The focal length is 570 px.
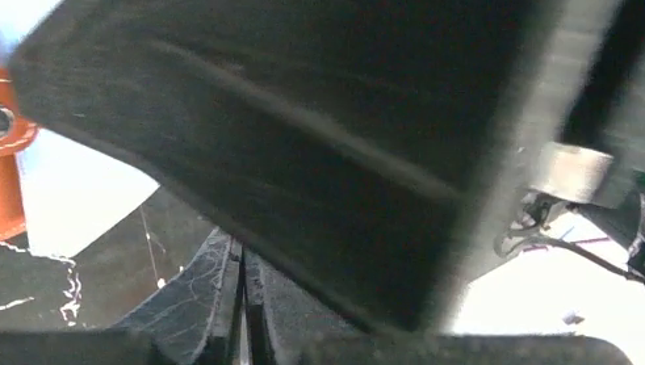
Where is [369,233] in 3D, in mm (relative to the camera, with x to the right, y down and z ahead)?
(5, 6, 70)

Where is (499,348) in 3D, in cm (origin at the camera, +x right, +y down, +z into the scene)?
(1.0, 1.0, 3.5)

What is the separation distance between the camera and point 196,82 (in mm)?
73

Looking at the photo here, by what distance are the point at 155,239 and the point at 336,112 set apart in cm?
19.8

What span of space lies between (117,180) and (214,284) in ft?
0.345

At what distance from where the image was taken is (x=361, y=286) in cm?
7.5

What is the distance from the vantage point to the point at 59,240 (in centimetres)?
17.7

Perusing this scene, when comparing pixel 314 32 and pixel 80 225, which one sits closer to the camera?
pixel 314 32

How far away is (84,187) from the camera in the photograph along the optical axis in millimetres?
172

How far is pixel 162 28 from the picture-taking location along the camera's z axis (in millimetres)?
71

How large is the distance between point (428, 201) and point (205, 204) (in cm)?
3.6

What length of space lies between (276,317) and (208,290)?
0.016 meters

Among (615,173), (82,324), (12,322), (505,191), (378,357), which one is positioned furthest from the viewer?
(82,324)

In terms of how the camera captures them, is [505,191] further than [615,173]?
No

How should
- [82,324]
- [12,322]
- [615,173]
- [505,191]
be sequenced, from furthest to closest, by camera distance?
[82,324] → [12,322] → [615,173] → [505,191]

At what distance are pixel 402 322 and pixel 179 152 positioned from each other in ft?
0.127

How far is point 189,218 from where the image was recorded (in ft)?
0.819

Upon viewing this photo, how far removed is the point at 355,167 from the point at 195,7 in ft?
0.090

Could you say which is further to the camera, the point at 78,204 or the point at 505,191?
the point at 78,204

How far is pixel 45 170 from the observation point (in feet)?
0.498

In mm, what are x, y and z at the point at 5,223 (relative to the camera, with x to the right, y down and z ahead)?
(-92, 12, 156)

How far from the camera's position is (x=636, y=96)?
2.89 inches

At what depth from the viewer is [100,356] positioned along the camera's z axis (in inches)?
1.25
